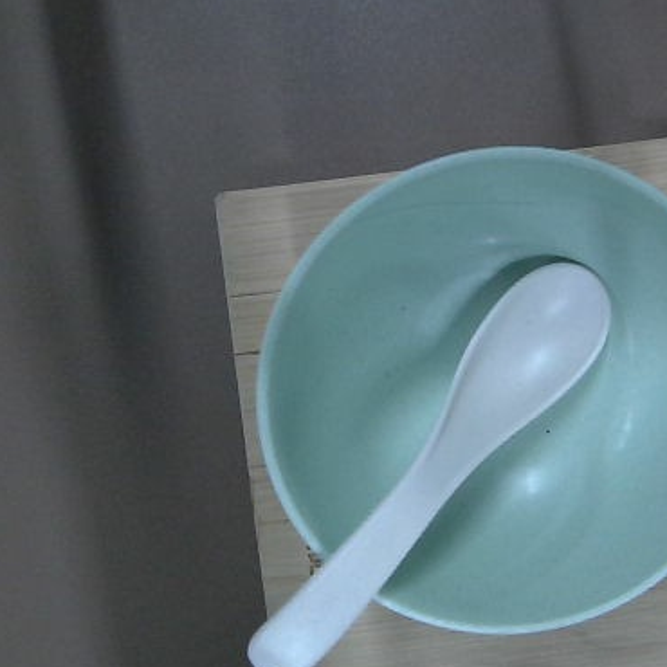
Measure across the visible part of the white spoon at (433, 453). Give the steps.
True span ~ 14.7 cm
Edge pixels: (248, 655), (595, 278)
Span in the image = sqrt((595 - 248)**2 + (655 - 278)**2) = 512 px
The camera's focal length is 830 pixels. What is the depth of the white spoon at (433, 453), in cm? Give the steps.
Distance from the camera = focal length * true span / span in the image = 830 * 14.7 / 512 = 23.8 cm
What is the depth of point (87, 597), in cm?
34.0
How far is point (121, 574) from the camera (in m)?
0.340
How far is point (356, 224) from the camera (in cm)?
21.4
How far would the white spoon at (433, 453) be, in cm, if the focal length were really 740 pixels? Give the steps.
Distance from the camera = focal length * true span / span in the image = 740 * 14.7 / 512 = 21.2 cm
